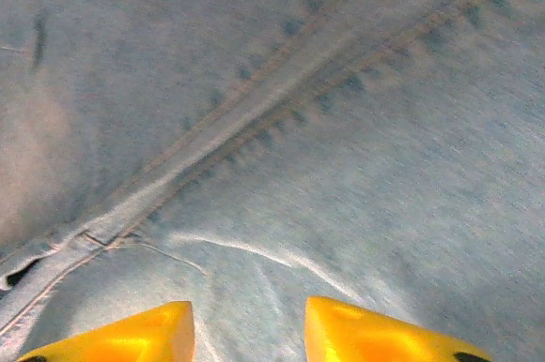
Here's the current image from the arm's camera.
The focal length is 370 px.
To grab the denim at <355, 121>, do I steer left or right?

I'd say right.

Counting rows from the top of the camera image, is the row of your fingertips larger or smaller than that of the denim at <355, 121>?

The row number is larger for the fingertips.

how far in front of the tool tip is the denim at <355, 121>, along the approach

Roughly 0.089 metres ahead of the tips.

